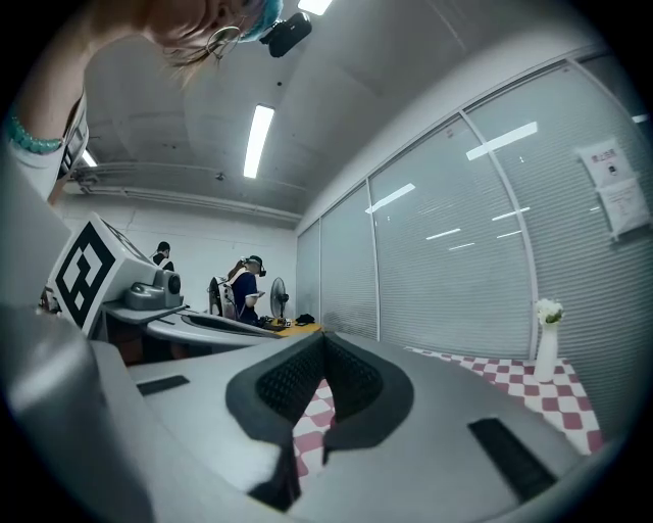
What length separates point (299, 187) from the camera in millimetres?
2648

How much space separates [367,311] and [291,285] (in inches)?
82.67

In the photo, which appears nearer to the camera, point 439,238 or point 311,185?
point 439,238

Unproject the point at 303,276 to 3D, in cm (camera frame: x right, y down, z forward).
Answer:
(-46.0, 34.8, 281.8)

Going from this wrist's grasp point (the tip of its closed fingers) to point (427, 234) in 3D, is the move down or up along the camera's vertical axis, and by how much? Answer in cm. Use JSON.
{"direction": "up", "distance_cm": 21.7}

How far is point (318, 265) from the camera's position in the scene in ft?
7.663

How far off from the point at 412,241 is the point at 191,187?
415.0cm

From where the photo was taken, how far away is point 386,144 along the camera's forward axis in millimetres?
1335

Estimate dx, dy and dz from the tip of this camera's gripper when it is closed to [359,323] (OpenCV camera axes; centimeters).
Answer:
(32.1, 60.6, 135.0)

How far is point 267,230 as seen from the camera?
319.1cm

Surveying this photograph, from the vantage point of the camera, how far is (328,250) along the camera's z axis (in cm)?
214.6

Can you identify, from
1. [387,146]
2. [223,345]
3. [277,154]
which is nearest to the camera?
[223,345]

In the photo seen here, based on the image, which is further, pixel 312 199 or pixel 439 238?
pixel 312 199

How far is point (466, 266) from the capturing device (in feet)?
2.380

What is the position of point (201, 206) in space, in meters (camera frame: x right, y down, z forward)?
(-2.671, -1.068, 2.615)

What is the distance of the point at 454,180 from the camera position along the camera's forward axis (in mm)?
795

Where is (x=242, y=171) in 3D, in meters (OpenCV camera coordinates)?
(-1.838, -1.849, 2.787)

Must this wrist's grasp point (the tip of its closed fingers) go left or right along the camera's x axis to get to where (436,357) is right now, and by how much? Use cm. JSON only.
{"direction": "right", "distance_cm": 65.0}

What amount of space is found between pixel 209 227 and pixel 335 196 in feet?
8.428

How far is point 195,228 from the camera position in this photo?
2497 millimetres

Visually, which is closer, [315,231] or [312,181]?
[315,231]

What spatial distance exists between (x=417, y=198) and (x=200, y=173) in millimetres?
3892

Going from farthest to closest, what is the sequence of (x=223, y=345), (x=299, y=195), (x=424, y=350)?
(x=299, y=195), (x=424, y=350), (x=223, y=345)

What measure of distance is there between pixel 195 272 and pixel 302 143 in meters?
3.069

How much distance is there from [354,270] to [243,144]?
2.900 metres

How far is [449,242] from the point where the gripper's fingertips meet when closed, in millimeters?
1075

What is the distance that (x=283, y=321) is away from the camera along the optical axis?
5.540 feet
